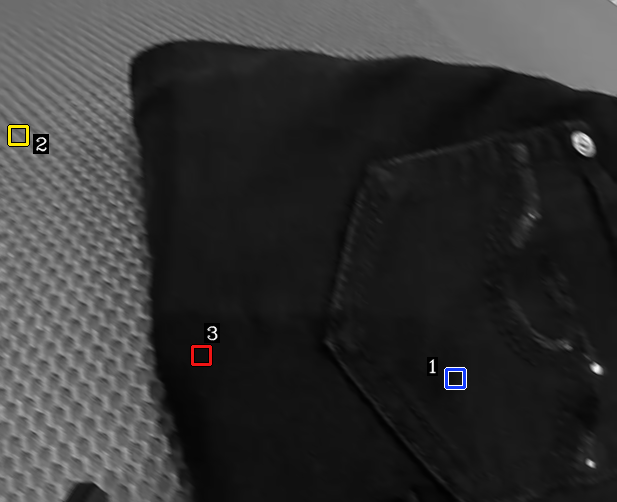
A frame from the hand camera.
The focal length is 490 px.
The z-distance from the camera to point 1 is 5.0 inches.
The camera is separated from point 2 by 7.1 inches.
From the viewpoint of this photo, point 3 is 4.9 inches away.
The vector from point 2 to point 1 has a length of 7.5 inches.
